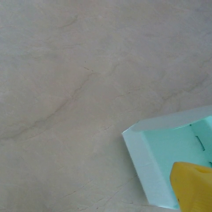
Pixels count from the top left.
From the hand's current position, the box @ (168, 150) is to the right.
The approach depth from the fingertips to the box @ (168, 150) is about 15 cm.
